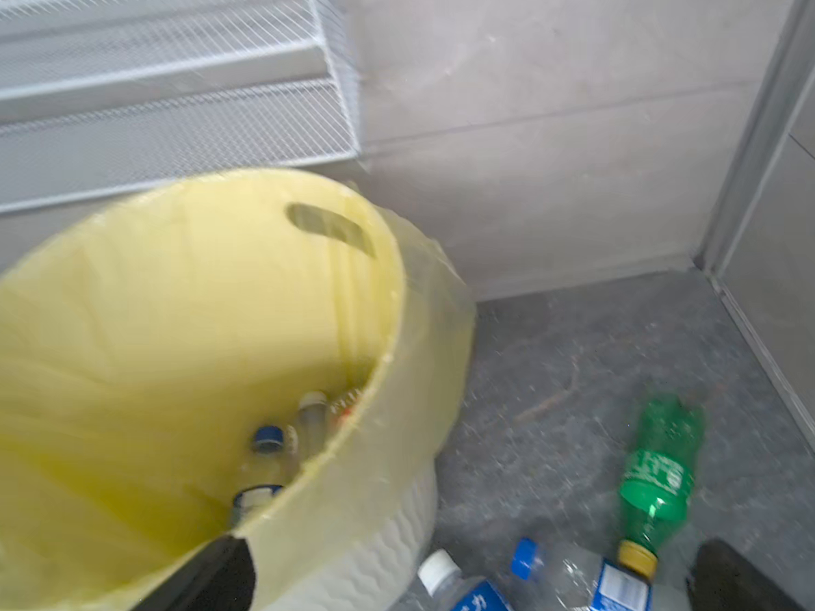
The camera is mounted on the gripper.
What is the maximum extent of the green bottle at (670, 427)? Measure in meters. 0.159
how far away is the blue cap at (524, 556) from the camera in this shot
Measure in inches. 15.8
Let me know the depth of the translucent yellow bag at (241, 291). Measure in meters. 0.401
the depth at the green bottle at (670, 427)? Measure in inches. 17.5
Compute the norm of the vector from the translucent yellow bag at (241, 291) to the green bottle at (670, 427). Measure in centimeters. 41.4
